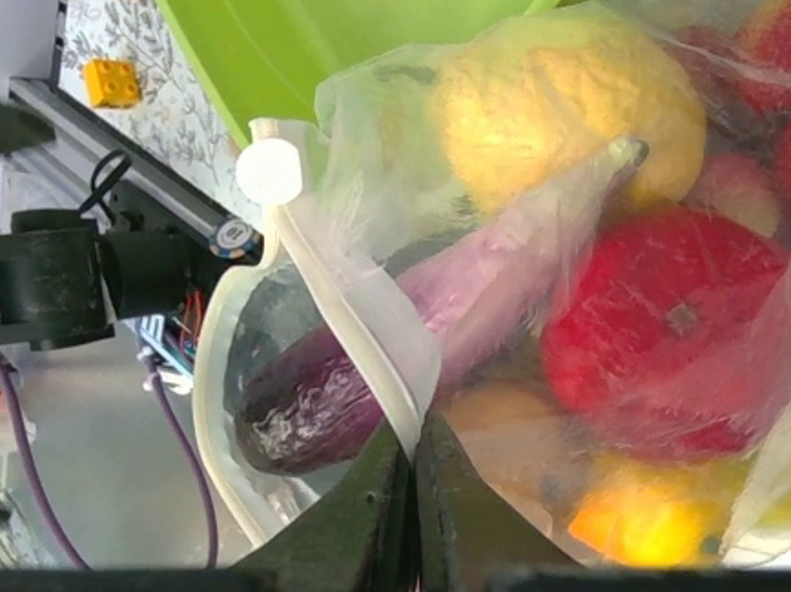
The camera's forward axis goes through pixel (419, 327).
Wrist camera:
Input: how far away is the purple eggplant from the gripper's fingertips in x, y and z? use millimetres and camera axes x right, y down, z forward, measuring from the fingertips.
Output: (14, -28, 29)
